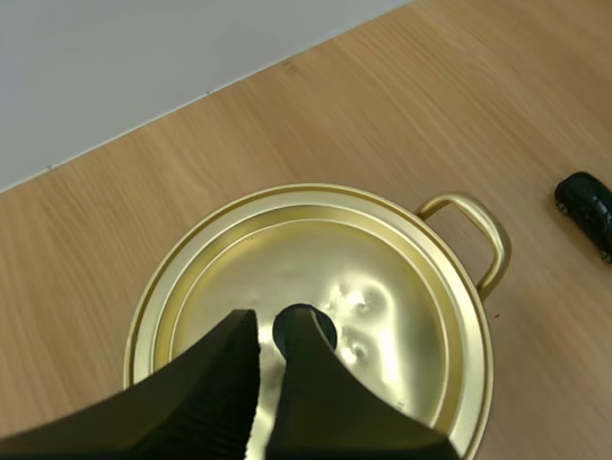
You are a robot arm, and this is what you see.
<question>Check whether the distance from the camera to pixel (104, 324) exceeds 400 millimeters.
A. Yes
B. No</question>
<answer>B.</answer>
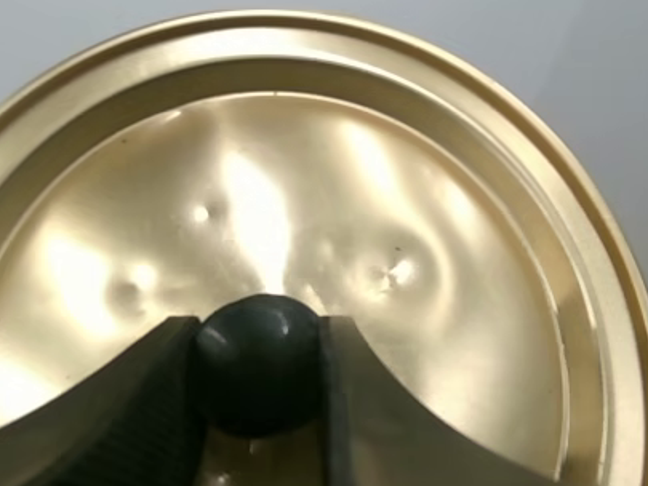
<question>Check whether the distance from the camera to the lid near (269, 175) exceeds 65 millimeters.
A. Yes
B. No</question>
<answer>A.</answer>
